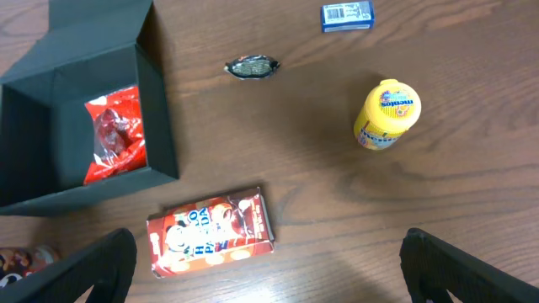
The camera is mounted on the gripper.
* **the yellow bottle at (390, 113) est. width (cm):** 5.4
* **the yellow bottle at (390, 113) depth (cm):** 28.5
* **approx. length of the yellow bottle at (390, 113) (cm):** 9.3
